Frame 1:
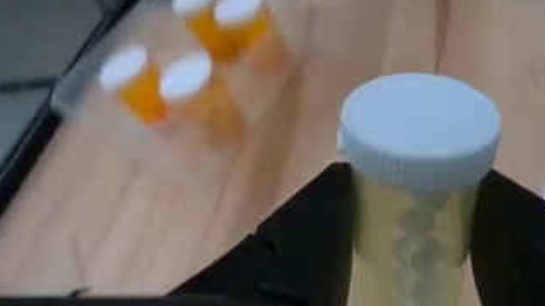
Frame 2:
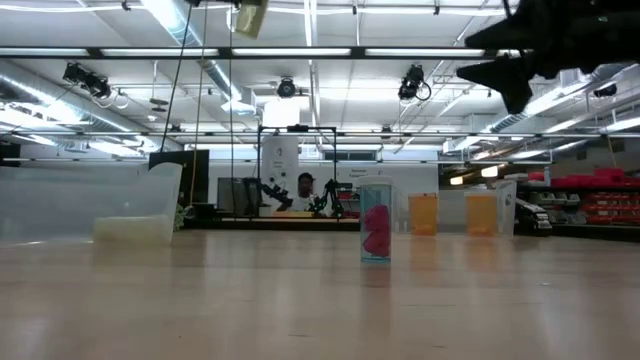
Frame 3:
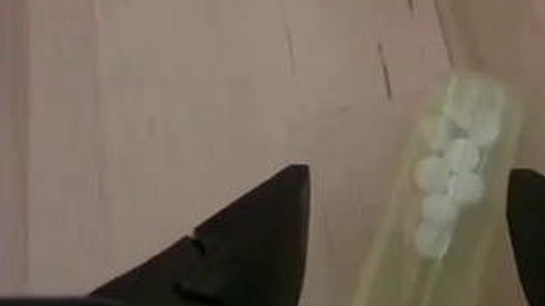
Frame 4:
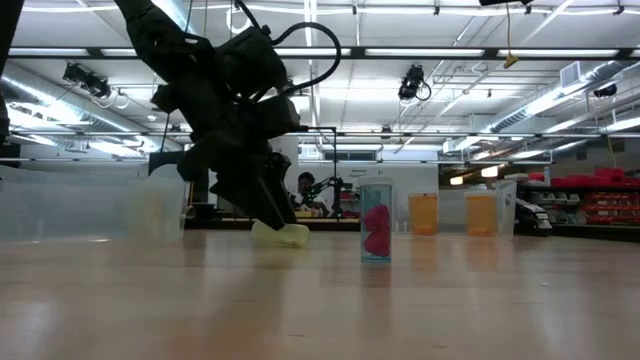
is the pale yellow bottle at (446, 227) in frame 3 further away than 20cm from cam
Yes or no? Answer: No
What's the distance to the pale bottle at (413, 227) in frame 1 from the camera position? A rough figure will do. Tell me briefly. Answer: It's 9cm away.
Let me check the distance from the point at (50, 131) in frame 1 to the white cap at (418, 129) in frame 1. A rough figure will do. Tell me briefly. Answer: The distance is about 57cm.
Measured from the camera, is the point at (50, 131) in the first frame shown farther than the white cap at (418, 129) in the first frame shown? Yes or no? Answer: Yes
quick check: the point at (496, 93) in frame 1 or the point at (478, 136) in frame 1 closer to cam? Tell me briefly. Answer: The point at (478, 136) in frame 1.
